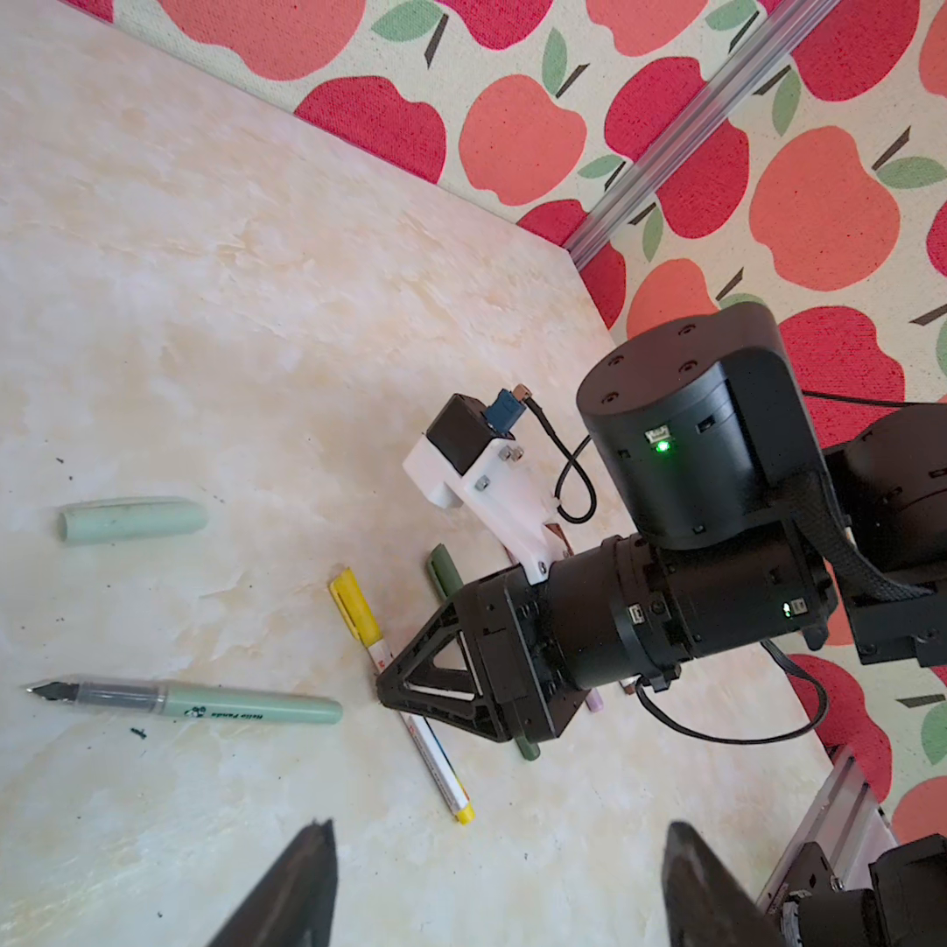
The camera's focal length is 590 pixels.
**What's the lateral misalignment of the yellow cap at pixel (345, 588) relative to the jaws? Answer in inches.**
3.2in left.

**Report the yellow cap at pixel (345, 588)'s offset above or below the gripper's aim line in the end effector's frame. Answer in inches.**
3.6in down.

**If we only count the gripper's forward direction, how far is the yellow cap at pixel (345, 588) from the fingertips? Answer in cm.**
20.9cm.

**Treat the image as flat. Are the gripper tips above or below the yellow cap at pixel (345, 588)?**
Below.

